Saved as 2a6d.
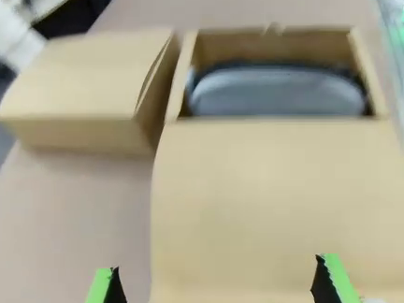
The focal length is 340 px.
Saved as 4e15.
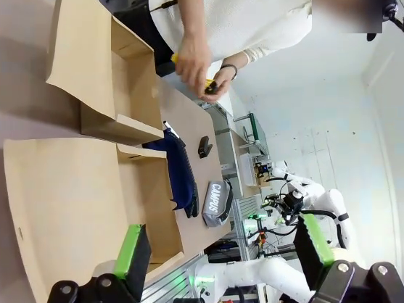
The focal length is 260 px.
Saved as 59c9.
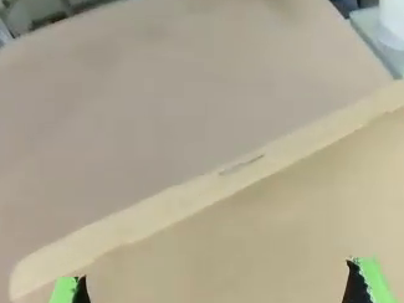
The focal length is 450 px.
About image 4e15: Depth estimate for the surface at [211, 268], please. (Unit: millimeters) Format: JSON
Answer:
{"value_mm": 1058}
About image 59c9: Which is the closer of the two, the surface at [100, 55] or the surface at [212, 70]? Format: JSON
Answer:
{"value": "surface at [212, 70]"}
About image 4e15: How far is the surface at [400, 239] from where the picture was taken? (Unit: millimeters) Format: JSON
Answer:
{"value_mm": 2546}
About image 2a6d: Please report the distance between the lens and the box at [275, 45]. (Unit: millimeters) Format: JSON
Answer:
{"value_mm": 469}
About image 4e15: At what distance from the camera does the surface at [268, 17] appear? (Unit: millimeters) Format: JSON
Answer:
{"value_mm": 753}
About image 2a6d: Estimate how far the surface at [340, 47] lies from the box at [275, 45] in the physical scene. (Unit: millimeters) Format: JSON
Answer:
{"value_mm": 95}
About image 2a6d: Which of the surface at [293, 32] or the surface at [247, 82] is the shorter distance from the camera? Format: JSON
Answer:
{"value": "surface at [247, 82]"}
